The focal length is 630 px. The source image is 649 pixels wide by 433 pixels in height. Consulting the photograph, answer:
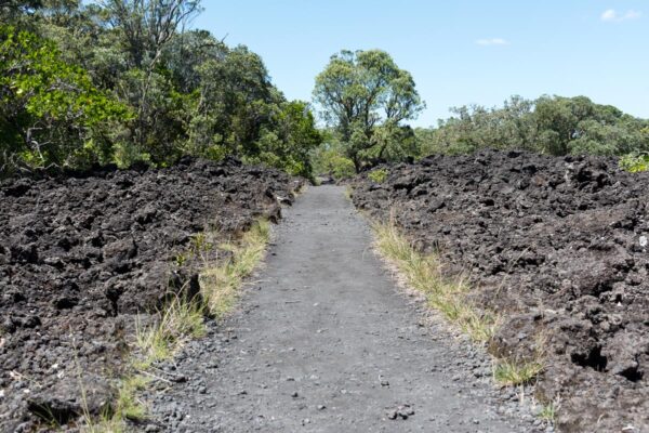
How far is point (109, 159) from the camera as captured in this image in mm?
24547

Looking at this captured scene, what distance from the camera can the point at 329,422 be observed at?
467cm

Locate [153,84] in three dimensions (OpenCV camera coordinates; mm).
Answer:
(-6676, -5117, 24406)

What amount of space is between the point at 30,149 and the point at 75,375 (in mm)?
14379

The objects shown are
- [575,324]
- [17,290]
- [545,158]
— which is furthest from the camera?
[545,158]

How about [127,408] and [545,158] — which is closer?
[127,408]

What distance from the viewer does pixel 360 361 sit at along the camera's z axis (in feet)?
19.6

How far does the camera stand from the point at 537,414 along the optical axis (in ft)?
15.4

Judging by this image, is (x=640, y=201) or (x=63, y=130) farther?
(x=63, y=130)

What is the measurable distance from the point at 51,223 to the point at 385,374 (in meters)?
6.86

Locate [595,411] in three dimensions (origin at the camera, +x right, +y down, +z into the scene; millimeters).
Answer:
(1864, 1343, 4312)

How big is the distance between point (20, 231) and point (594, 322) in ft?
25.7

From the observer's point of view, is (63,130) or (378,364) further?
(63,130)

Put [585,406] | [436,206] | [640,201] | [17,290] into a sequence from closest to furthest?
[585,406]
[17,290]
[640,201]
[436,206]

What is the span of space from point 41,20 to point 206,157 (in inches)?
390

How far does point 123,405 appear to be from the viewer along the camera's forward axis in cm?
461

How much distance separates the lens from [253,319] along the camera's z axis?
7.34 m

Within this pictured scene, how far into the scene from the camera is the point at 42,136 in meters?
18.2

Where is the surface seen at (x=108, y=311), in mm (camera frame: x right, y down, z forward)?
(-2297, 1007, 6672)

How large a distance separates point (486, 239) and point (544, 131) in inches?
1528

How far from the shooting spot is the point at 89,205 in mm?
12141

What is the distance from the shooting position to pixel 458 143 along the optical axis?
49.0m

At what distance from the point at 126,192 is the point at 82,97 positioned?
4.11 meters
